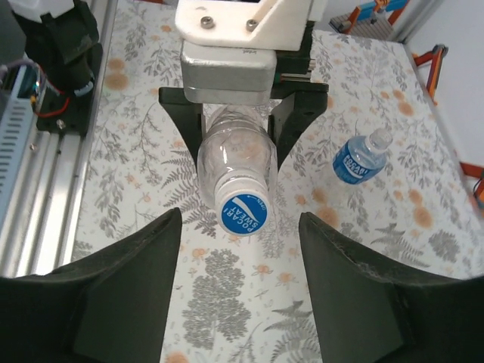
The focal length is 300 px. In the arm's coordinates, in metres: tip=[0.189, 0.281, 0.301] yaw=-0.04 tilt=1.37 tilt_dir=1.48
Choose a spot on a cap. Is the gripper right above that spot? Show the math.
Cap: pixel (244, 206)
Where the gripper would land: (235, 226)
Offset right in the image ~ 0.004 m
Offset up in the image ~ 0.008 m
Image right, in the arm's axes = (cos(yaw), sin(yaw)) = (cos(-0.04), sin(-0.04)) = (0.999, -0.040)
Image up, in the arm's axes = (-sin(yaw), cos(yaw)) = (0.040, 0.999)
Move = offset right * image right + offset up * image up = 0.004 * (0.999, -0.040) + 0.008 * (0.040, 0.999) = (0.004, 0.008) m
Goal = tip + move = (0.189, 0.281) + (0.004, 0.008) = (0.193, 0.289) m
Length of the move = sqrt(0.004**2 + 0.008**2) = 0.009 m
Lined up (within 0.02 m)? 0.009 < 0.02, so yes
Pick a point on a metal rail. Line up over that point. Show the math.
Metal rail: pixel (30, 189)
Where the gripper would land: (235, 226)
Offset right in the image ~ -0.233 m
Offset up in the image ~ 0.127 m
Image right, in the arm's axes = (cos(yaw), sin(yaw)) = (cos(-0.04), sin(-0.04)) = (0.999, -0.040)
Image up, in the arm's axes = (-sin(yaw), cos(yaw)) = (0.040, 0.999)
Move = offset right * image right + offset up * image up = -0.233 * (0.999, -0.040) + 0.127 * (0.040, 0.999) = (-0.228, 0.136) m
Goal = tip + move = (0.189, 0.281) + (-0.228, 0.136) = (-0.039, 0.417) m
Length of the move = sqrt((-0.228)**2 + 0.136**2) = 0.265 m
Lined up already (within 0.02 m)? 0.265 >= 0.02, so no
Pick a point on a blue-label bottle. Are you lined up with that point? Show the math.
Blue-label bottle: pixel (357, 159)
Where the gripper would land: (235, 226)
Offset right in the image ~ 0.203 m
Offset up in the image ~ 0.168 m
Image right, in the arm's axes = (cos(yaw), sin(yaw)) = (cos(-0.04), sin(-0.04)) = (0.999, -0.040)
Image up, in the arm's axes = (-sin(yaw), cos(yaw)) = (0.040, 0.999)
Move = offset right * image right + offset up * image up = 0.203 * (0.999, -0.040) + 0.168 * (0.040, 0.999) = (0.210, 0.160) m
Goal = tip + move = (0.189, 0.281) + (0.210, 0.160) = (0.399, 0.441) m
Length of the move = sqrt(0.210**2 + 0.160**2) = 0.264 m
Lined up (within 0.02 m)? 0.264 >= 0.02, so no
